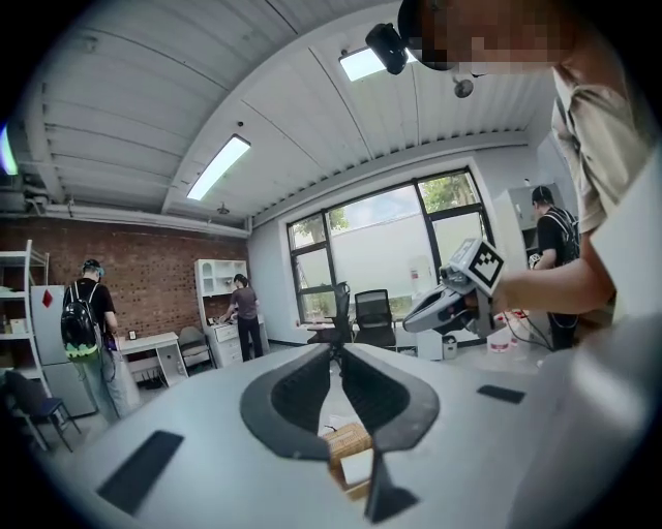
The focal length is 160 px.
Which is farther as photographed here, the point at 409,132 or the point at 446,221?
the point at 446,221

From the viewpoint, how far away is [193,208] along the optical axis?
2.24 metres

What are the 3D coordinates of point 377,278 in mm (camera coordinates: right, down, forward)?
(728, 234, 2522)

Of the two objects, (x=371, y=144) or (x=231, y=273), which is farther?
(x=231, y=273)

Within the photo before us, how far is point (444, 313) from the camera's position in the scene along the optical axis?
0.21 m

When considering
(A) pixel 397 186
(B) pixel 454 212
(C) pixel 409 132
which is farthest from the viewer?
(A) pixel 397 186

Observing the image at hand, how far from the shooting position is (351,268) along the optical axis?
2.72m

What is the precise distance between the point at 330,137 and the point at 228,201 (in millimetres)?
2108

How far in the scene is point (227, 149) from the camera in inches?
41.93

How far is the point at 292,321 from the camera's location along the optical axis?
2.90 m

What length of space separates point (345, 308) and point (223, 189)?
2.62 metres

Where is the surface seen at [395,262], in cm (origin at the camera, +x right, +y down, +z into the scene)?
(99.8, -2.2, 238.7)

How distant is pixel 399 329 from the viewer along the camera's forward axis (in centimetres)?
202.1

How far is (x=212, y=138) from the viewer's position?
1152mm

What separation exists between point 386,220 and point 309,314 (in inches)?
92.17

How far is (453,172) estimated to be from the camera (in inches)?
75.25

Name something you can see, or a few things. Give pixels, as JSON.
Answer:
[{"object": "box", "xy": [348, 442]}]

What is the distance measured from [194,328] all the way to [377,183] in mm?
3931
